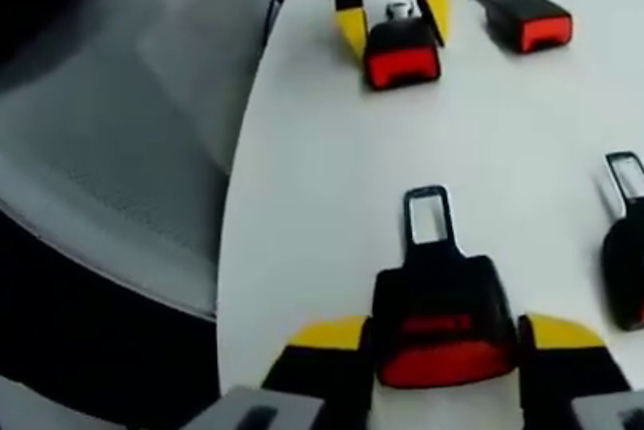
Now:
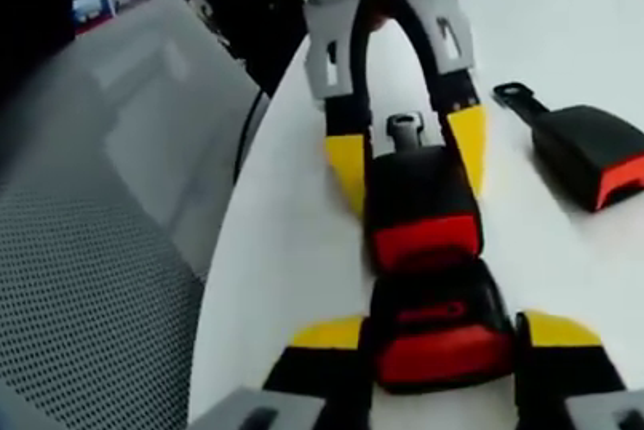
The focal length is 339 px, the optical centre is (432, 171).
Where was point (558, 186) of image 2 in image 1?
[501, 42]
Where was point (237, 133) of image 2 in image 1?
[257, 28]
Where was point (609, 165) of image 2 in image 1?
[529, 19]
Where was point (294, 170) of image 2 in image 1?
[310, 43]
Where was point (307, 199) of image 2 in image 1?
[322, 57]
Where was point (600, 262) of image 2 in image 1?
[523, 81]
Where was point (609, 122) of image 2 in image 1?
[539, 1]
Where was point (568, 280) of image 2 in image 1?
[499, 88]
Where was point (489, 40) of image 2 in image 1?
out of view
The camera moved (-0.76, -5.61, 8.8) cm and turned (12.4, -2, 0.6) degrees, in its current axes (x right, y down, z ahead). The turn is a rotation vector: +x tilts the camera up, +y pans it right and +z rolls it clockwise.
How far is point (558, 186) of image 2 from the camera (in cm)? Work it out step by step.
In image 1: (501, 42)
Lens distortion: too large to triangulate
Depth ~ 18.3 cm
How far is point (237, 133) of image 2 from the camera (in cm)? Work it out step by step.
In image 1: (257, 28)
Lens distortion: too large to triangulate
Depth ~ 30.6 cm
